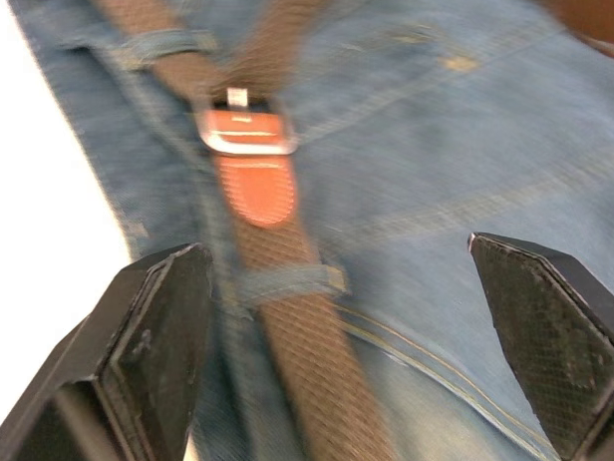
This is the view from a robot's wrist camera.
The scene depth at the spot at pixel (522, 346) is 8 cm.
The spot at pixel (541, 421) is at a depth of 8 cm.
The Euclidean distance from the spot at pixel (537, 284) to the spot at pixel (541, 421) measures 3 cm.
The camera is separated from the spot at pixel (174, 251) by 8 cm.
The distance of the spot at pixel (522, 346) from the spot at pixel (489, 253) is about 2 cm.
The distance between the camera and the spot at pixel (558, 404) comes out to 7 cm.
